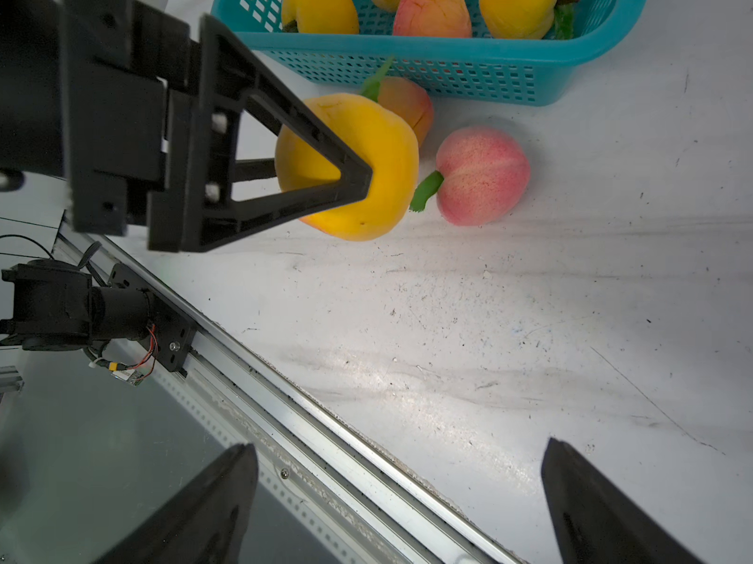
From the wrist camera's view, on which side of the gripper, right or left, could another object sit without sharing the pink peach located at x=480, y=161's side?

left

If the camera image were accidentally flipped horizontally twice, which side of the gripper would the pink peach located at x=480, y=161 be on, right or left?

right

